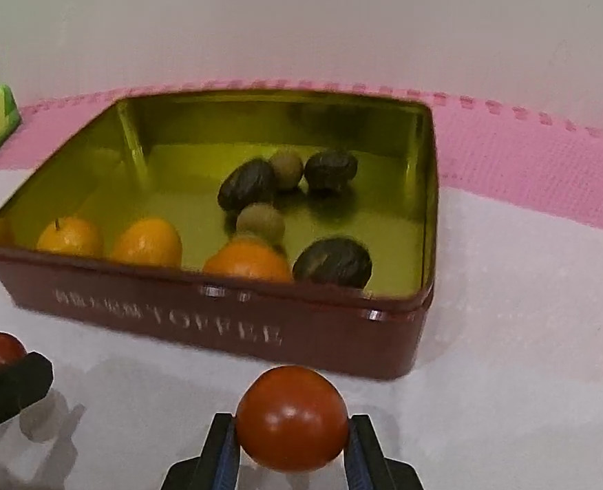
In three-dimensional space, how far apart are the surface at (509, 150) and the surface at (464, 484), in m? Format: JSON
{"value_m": 0.26}

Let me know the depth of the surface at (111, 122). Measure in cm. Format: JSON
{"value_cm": 29}

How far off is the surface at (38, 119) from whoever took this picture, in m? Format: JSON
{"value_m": 0.44}

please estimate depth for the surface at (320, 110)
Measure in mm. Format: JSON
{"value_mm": 281}

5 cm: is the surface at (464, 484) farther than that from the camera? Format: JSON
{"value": true}

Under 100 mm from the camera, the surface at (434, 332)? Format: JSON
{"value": false}

